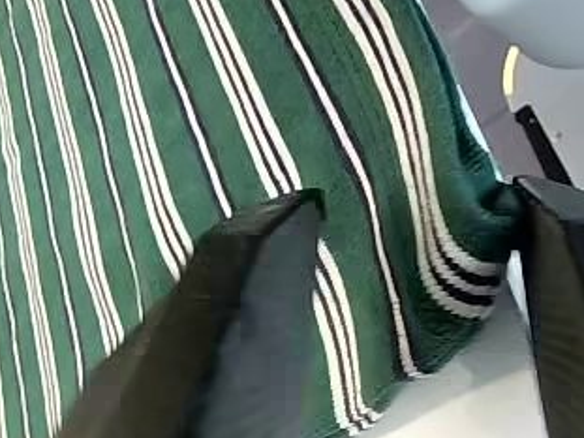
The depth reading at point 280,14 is 5 in.
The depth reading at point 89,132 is 8 in.
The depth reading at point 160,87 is 7 in.
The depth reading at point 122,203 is 7 in.
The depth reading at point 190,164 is 6 in.
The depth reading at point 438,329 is 4 in.
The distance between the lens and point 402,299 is 4 in.
